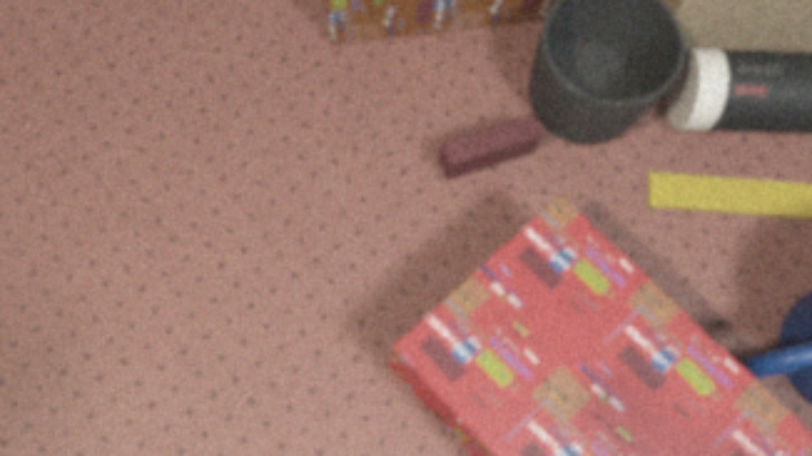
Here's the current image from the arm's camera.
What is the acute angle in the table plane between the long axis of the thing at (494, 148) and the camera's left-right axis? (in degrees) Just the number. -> 20
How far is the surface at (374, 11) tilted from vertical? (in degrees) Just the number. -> 0
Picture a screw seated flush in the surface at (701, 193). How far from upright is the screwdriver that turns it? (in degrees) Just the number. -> 0
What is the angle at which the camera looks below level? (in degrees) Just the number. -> 70
